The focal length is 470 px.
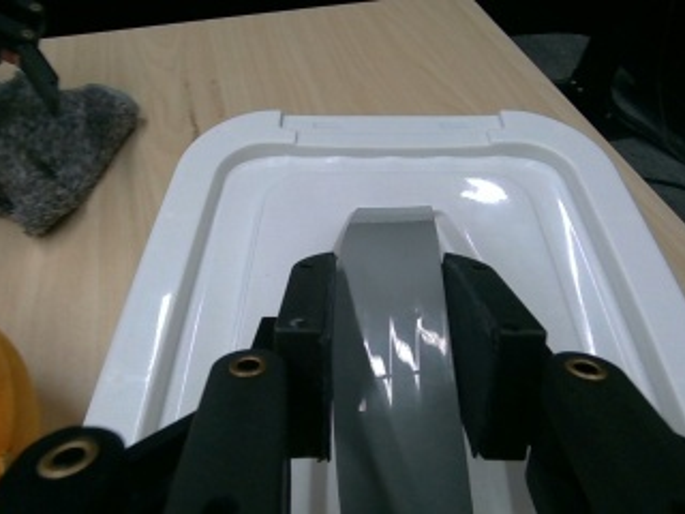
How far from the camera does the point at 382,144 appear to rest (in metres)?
0.189

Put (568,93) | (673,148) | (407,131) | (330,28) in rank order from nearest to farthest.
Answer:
1. (407,131)
2. (330,28)
3. (673,148)
4. (568,93)

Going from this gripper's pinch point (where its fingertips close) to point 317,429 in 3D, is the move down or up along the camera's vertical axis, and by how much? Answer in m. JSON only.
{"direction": "down", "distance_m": 0.021}

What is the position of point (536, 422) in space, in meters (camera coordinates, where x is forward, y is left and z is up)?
(0.073, -0.031, -0.026)

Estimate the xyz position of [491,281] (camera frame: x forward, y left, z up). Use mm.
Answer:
(88, -28, -5)

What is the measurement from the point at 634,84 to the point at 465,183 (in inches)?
62.48

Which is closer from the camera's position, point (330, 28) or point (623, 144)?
point (330, 28)

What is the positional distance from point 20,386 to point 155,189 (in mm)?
183

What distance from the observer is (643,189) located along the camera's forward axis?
0.366 metres

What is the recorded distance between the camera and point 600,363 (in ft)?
0.230

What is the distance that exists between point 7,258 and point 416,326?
0.325 meters

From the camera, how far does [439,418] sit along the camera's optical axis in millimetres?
80

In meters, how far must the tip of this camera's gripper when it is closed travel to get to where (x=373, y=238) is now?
0.011

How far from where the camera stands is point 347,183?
0.183m

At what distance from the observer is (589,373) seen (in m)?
0.069

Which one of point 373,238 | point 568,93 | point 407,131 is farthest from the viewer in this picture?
point 568,93

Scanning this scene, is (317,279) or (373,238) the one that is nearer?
(317,279)

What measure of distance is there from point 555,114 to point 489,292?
40.1 cm

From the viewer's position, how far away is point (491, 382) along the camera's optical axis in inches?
2.89

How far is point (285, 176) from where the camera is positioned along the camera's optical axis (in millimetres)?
183

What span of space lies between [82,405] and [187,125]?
24.2 cm

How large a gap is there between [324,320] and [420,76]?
0.428 metres

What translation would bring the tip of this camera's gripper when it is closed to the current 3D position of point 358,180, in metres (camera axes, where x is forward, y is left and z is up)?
(0.071, 0.003, 0.036)

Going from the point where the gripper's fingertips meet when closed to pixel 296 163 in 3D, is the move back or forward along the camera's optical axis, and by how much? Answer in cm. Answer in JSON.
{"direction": "forward", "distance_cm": 7.5}

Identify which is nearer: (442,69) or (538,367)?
(538,367)

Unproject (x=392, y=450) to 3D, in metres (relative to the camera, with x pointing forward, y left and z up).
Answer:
(0.078, -0.008, -0.033)

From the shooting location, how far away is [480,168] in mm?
191
